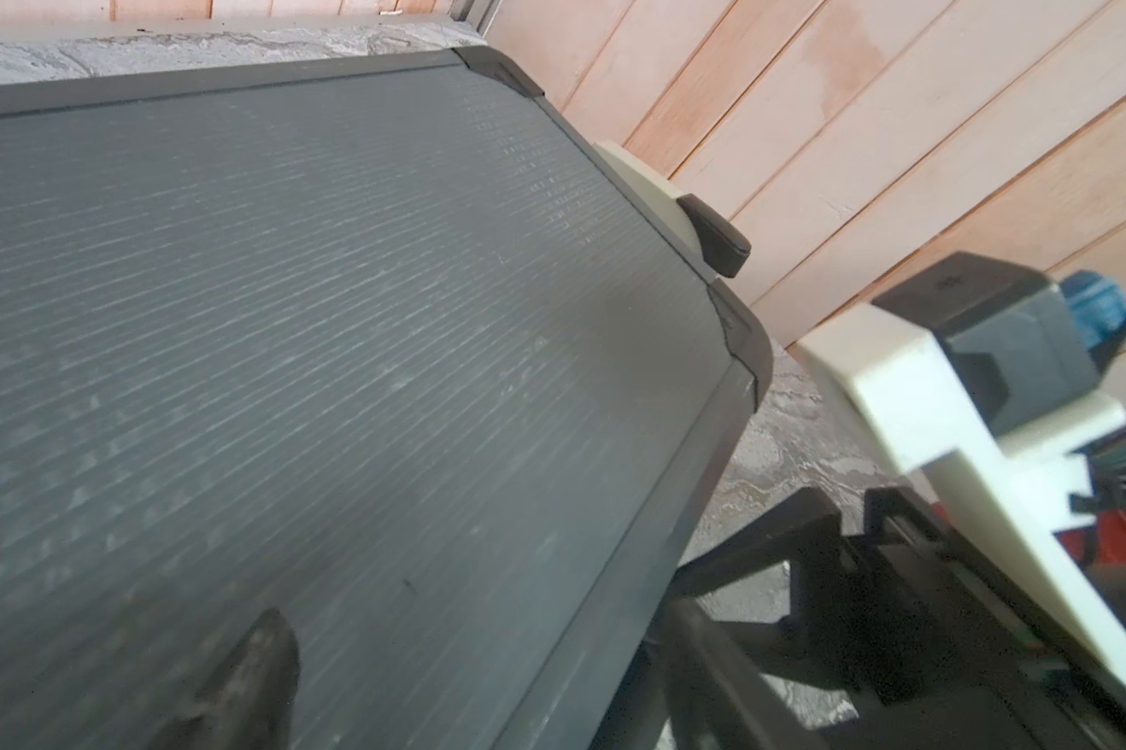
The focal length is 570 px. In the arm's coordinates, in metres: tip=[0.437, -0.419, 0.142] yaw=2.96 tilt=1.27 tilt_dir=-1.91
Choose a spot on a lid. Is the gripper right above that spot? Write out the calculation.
Lid: at (208, 313)
Where the gripper would land: (422, 667)
Gap right in the image ≈ -0.060 m
Gap up in the image ≈ 0.062 m
Image right, in the arm's axes = (cos(yaw), sin(yaw)) = (cos(2.96), sin(2.96)) = (-0.984, 0.181)
Image up, in the arm's axes = (-sin(yaw), cos(yaw)) = (-0.181, -0.984)
Move = gap right · image right + gap up · image up = -0.060 · (-0.984, 0.181) + 0.062 · (-0.181, -0.984) = (0.048, -0.072) m
Target = tip + move = (0.437, -0.419) + (0.048, -0.072) = (0.485, -0.491) m
Length of the move = √(0.048² + (-0.072)²) = 0.087 m
Lined up (within 0.02 m)? 0.087 ≥ 0.02, so no
